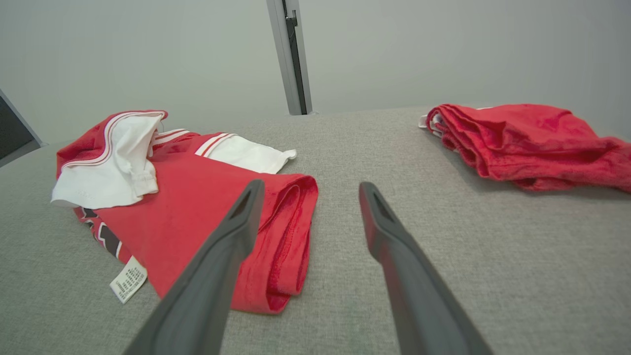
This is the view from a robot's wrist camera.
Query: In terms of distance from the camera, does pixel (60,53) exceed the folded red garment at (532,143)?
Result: Yes.
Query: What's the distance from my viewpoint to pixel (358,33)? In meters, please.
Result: Around 0.589 meters.
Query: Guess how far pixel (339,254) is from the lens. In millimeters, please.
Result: Around 174 millimeters.
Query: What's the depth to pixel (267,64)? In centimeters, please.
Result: Around 64.9 centimeters.
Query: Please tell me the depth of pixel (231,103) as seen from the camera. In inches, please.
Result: Around 28.3 inches.
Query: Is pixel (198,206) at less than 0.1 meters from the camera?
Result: No.
